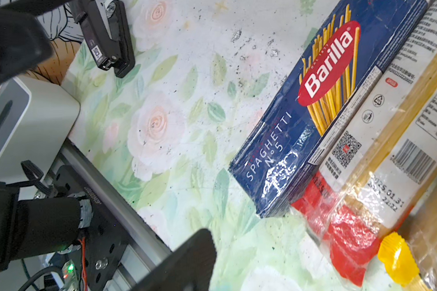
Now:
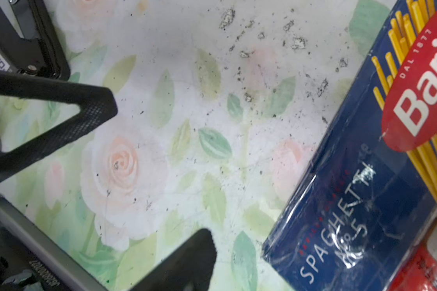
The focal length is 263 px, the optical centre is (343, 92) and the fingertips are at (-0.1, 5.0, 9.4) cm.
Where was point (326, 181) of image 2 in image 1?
[269, 125]
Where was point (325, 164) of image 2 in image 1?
[270, 116]
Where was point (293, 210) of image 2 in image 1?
[250, 142]
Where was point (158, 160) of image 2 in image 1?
[180, 122]
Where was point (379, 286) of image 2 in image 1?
[285, 180]
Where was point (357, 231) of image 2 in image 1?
[277, 148]
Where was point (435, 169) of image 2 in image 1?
[320, 116]
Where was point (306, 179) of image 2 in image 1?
[259, 124]
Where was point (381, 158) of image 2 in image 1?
[294, 109]
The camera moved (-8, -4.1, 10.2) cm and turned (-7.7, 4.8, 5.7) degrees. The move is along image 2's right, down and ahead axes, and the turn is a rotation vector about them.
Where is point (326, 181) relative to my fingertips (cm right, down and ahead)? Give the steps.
Match in image 1: (269, 125)
Lens distortion: small
With the camera's turn undone = (269, 125) rotated by (7.7, -4.8, -5.7) degrees = (247, 98)
Shift in y = 98 - 181 = -83 px
Pixels from centre = 98 - 92 = 6 px
Depth = (focal length * move down - pixels from centre * move ahead) / shift = (263 * (-4.1) - 6 * 10.2) / (-83) = (-1078.3 - 61.2) / (-83) = -1139.5 / (-83) = 13.7 cm
Right of the camera ~ -0.9 cm
Down from the camera ~ 4.3 cm
Offset = (right, down, depth) - fingertips = (-0.9, 4.3, 13.7) - (-0.1, 5.0, 9.4) = (-0.8, -0.7, 4.3) cm
Between the fingers? no
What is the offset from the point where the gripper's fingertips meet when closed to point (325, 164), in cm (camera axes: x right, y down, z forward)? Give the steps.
Match in image 1: (270, 116)
Lens distortion: small
With the camera's turn undone = (270, 116) rotated by (7.7, -4.8, -5.7) degrees = (247, 89)
Shift in x = 247 - 325 = -78 px
Pixels from centre = 247 - 343 = -96 px
Depth = (focal length * move right - pixels from centre * move ahead) / shift = (263 * (-8) - (-96) * 10.2) / (-78) = (-2104 - (-979.2)) / (-78) = -1124.8 / (-78) = 14.4 cm
Right of the camera ~ -1.0 cm
Down from the camera ~ 3.7 cm
Offset = (right, down, depth) - fingertips = (-1.0, 3.7, 14.4) - (-0.1, 5.0, 9.4) = (-0.9, -1.3, 5.0) cm
Between the fingers? no
